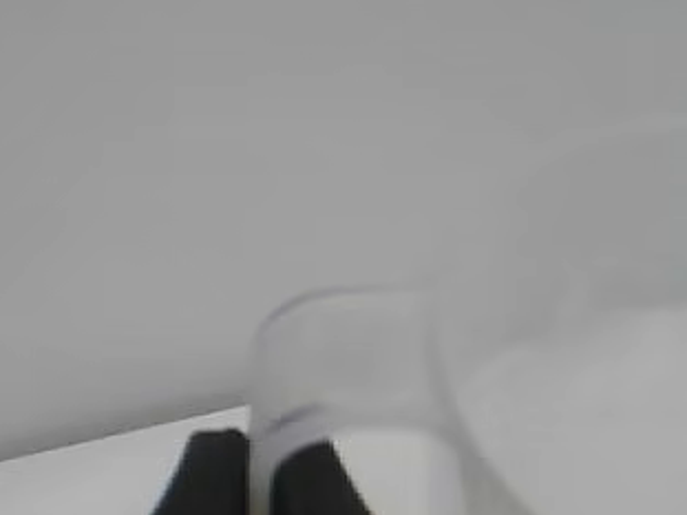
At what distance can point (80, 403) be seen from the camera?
41.8 centimetres

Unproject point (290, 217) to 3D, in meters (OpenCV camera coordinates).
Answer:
(-0.018, -0.013, 0.385)

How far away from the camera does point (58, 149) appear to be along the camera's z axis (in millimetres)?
352

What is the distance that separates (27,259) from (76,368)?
5.2 cm

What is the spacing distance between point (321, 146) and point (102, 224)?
0.076 m

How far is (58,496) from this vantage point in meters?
0.399

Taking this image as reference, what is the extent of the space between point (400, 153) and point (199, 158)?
6.6 cm

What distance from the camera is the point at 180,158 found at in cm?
36.3

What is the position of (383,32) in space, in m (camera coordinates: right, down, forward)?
(0.012, -0.069, 0.352)

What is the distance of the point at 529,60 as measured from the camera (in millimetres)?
369

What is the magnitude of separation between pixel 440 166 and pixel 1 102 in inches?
5.68

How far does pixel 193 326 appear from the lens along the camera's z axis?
405 millimetres

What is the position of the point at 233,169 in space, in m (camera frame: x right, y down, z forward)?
(-0.036, -0.029, 0.369)

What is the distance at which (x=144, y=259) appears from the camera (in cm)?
38.4

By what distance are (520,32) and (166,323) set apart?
156mm

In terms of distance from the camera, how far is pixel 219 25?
1.114 ft

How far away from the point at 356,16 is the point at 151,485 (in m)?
0.175

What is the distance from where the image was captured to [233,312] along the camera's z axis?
40.5cm
